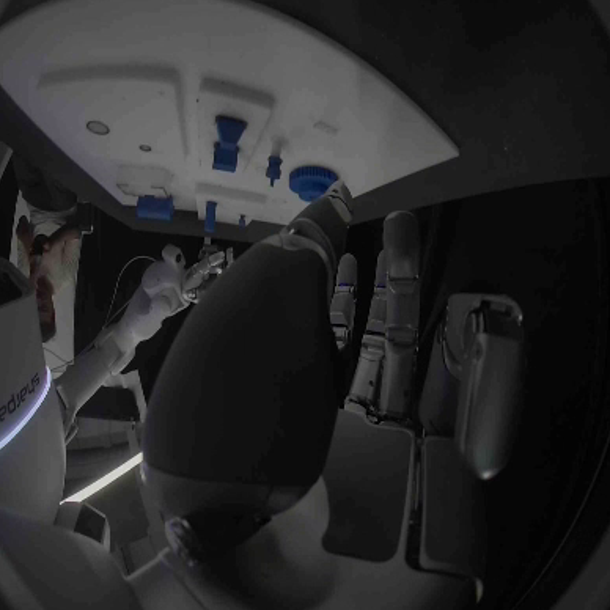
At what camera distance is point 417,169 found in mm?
193

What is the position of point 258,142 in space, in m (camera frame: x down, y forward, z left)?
(-0.121, 0.175, 0.043)

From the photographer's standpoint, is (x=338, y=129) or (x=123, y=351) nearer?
(x=338, y=129)

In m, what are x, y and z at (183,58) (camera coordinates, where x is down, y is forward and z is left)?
(-0.116, 0.081, 0.073)

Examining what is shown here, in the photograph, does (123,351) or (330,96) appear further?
(123,351)

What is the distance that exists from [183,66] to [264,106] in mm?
60

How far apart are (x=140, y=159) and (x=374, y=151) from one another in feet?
0.825

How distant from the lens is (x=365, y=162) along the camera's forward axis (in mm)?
200

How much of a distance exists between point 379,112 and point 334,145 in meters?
0.056

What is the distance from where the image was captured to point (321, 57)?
90 mm

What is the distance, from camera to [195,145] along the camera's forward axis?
0.571ft

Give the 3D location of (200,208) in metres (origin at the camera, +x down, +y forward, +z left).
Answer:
(-0.130, 0.327, 0.180)

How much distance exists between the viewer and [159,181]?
8.43 inches

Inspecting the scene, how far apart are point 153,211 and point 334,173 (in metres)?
0.299

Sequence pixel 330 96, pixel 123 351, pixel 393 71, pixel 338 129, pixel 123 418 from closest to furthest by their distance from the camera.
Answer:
1. pixel 393 71
2. pixel 330 96
3. pixel 338 129
4. pixel 123 351
5. pixel 123 418

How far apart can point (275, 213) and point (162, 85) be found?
0.301 m

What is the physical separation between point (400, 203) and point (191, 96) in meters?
0.302

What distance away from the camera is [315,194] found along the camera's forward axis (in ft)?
0.792

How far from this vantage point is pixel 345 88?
0.112 meters

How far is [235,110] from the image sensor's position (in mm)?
122

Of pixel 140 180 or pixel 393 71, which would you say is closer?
pixel 393 71

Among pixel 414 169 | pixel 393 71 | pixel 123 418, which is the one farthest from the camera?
pixel 123 418

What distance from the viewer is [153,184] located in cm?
21.2
